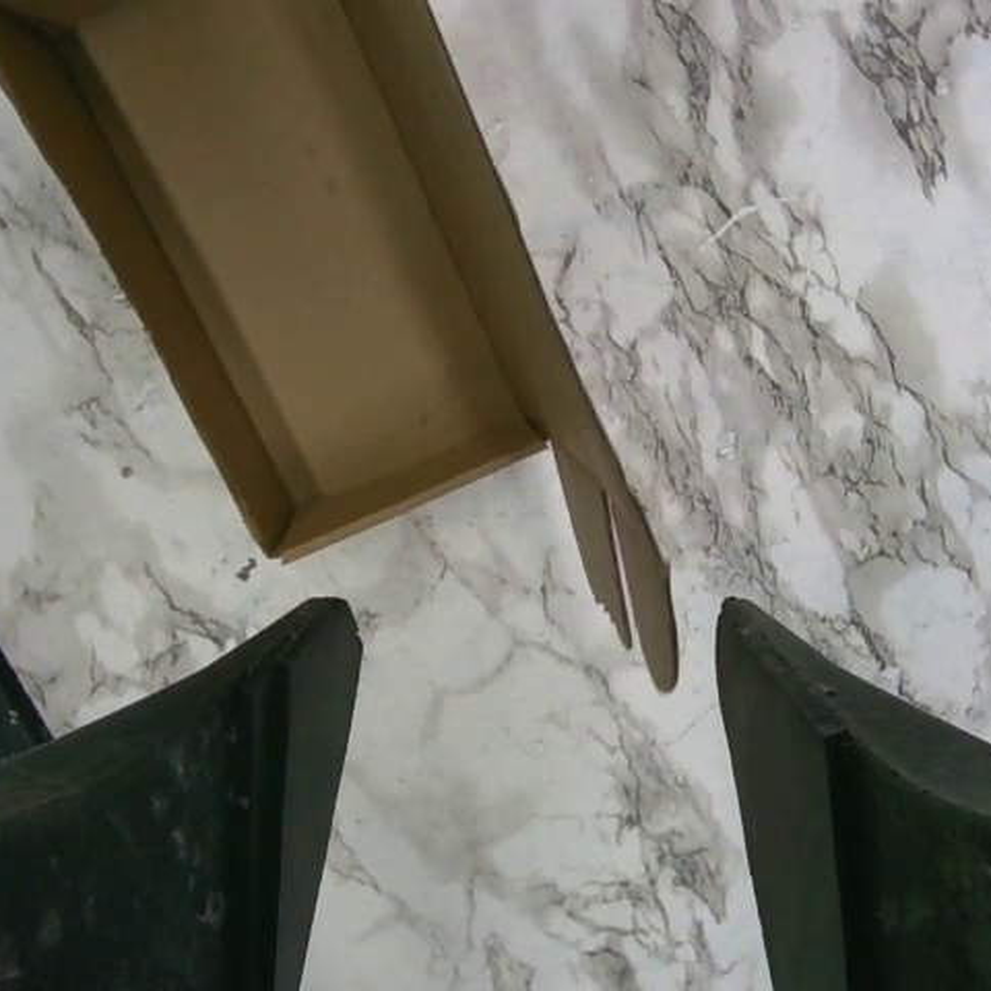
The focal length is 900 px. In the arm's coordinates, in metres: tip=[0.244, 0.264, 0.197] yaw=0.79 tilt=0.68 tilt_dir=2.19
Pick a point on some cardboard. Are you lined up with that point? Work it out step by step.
Cardboard: pixel (252, 124)
Spot straight below the gripper: (488, 464)
Offset right in the image ≈ -0.072 m
Offset up in the image ≈ 0.111 m
Image right, in the arm's axes = (cos(yaw), sin(yaw)) = (cos(0.79), sin(0.79)) = (0.704, 0.710)
Image up, in the arm's axes = (-sin(yaw), cos(yaw)) = (-0.710, 0.704)
Move = offset right × image right + offset up × image up = -0.072 × (0.704, 0.710) + 0.111 × (-0.710, 0.704) = (-0.129, 0.027) m
Target = tip + move = (0.244, 0.264) + (-0.129, 0.027) = (0.115, 0.291) m
Length of the move = √((-0.129)² + 0.027²) = 0.132 m
Lined up (within 0.02 m)? 0.132 ≥ 0.02, so no
